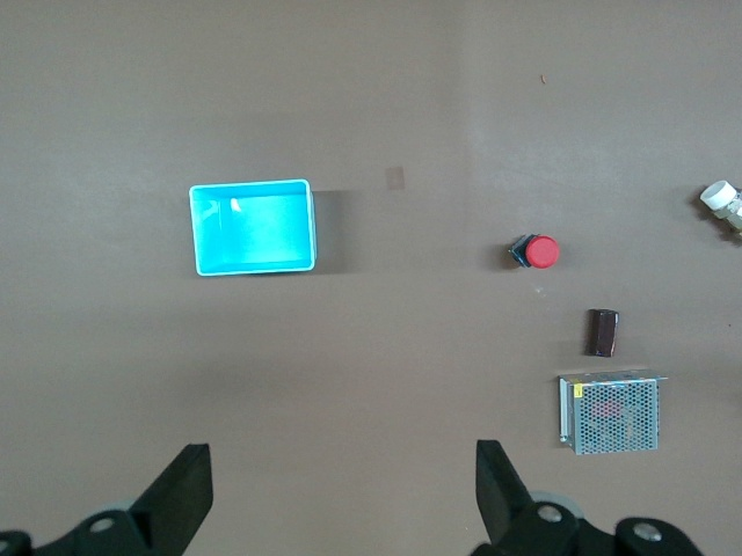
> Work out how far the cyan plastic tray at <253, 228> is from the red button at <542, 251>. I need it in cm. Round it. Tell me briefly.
Best guess: 37cm.
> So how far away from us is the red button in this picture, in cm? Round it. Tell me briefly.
Around 52cm.
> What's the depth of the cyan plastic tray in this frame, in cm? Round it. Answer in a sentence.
It's about 61cm away.
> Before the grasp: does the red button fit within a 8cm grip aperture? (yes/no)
Yes
